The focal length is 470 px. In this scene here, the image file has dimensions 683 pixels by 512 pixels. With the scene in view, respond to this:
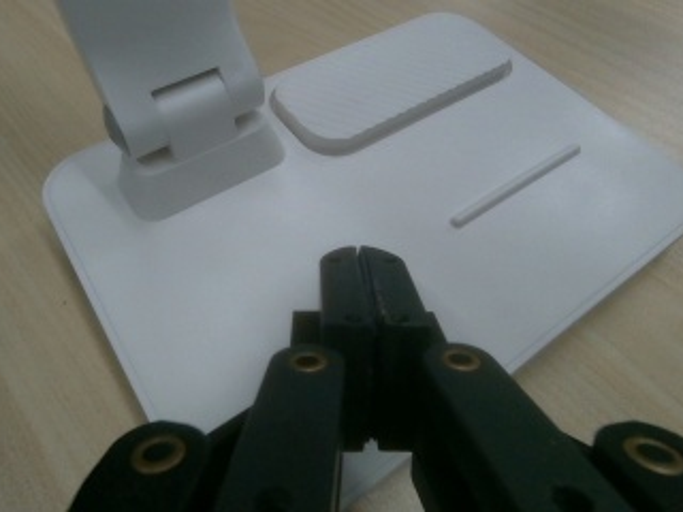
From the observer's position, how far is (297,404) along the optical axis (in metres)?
0.060

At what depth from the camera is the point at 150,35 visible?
99 mm

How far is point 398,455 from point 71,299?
99 millimetres

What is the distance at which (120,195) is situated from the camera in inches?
5.00

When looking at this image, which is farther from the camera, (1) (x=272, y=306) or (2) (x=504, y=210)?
(2) (x=504, y=210)

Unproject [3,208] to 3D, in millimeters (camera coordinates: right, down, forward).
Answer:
(-110, -16, 144)

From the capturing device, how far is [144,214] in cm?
12.3

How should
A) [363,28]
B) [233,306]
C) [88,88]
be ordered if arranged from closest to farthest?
[233,306] → [88,88] → [363,28]

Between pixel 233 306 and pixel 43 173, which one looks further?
pixel 43 173

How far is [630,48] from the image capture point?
21.7 cm

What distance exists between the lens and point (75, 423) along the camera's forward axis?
11.0cm

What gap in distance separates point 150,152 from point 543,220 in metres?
0.109

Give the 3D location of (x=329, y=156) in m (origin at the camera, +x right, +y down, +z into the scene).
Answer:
(-0.004, -0.030, 0.141)

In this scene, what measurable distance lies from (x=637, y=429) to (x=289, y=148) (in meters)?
0.112

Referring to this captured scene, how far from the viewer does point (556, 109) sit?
0.529 ft

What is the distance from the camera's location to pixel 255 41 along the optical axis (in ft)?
0.669

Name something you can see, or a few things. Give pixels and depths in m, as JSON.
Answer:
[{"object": "hinged stem", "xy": [173, 97], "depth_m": 0.108}]

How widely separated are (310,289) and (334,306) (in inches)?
1.13
